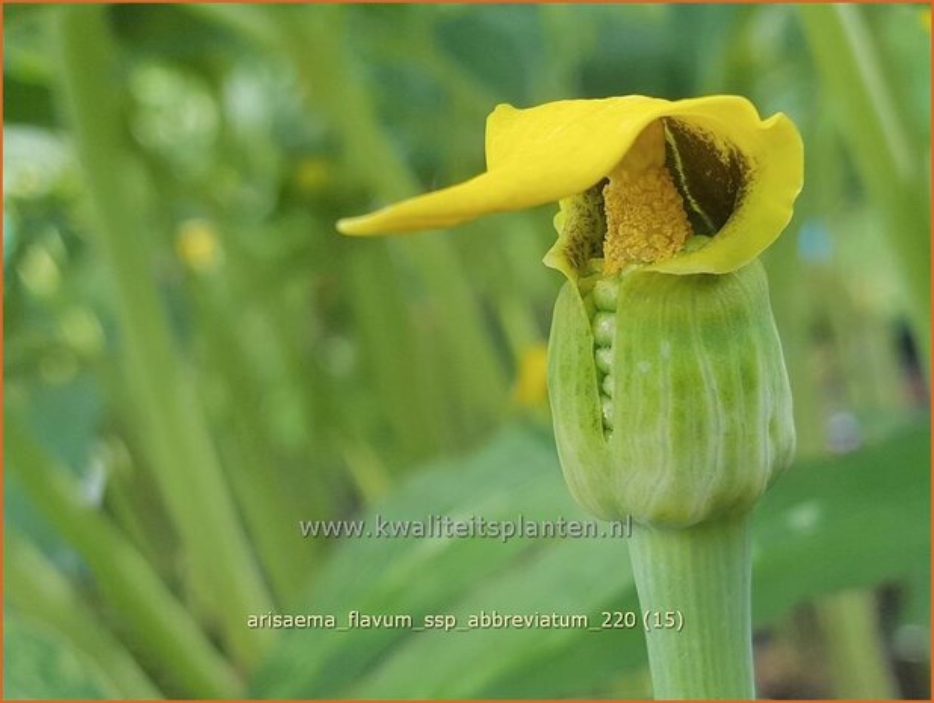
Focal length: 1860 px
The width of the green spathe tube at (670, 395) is 1.7 cm.
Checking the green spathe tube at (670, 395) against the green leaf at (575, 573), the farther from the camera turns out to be the green leaf.
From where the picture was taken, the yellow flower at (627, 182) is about 13.8 cm away.
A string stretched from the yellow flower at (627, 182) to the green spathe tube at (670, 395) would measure 1.7 cm.
